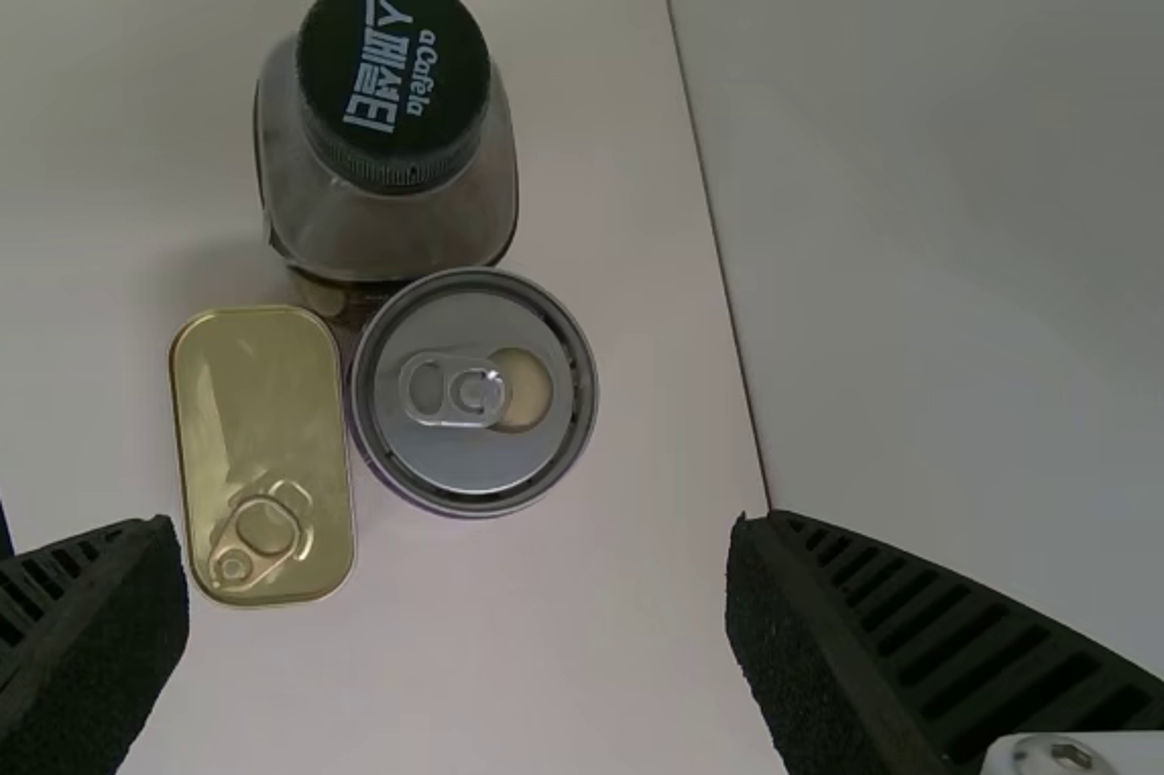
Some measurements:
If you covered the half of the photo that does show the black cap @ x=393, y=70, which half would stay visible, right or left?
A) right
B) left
A) right

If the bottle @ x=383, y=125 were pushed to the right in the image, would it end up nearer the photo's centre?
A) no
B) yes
B) yes

